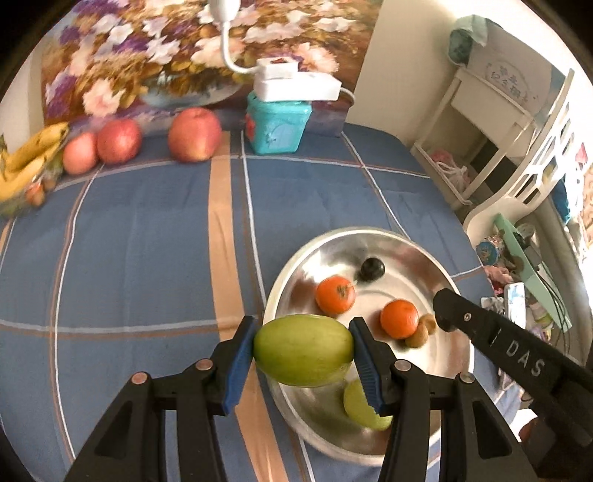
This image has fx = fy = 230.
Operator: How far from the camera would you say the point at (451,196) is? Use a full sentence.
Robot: The scene depth at the point at (451,196) is 421mm.
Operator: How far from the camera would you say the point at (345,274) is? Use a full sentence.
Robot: The scene depth at the point at (345,274) is 230mm.
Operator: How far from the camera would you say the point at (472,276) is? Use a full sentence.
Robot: The scene depth at the point at (472,276) is 292mm.
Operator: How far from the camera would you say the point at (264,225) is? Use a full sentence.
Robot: The scene depth at the point at (264,225) is 232mm.
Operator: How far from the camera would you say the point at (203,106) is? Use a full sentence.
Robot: The scene depth at the point at (203,106) is 274mm.
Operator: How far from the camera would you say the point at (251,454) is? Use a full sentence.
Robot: The scene depth at the point at (251,454) is 129mm.
